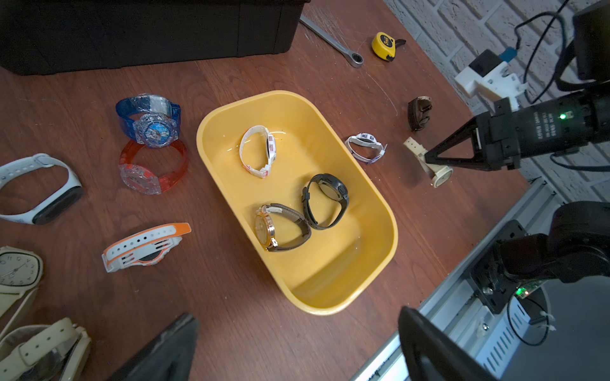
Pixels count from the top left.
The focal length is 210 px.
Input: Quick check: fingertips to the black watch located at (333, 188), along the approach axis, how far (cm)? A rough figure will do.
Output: 20 centimetres
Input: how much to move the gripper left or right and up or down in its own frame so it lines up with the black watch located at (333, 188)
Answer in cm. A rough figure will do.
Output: right by 4 centimetres; down by 4 centimetres
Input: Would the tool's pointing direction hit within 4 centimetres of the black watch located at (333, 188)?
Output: no
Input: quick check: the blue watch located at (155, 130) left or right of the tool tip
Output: left
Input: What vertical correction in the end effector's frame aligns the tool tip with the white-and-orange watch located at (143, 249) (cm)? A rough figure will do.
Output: down by 5 centimetres
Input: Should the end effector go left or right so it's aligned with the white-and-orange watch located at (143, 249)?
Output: left
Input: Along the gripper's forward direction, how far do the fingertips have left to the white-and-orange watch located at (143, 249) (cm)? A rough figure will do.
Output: 9 centimetres
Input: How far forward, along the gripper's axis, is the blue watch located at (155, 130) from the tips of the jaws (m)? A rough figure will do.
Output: 0.18 metres
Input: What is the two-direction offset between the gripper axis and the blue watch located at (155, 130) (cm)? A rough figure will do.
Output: left by 16 centimetres; up by 4 centimetres
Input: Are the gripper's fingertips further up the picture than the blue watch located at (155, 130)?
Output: no
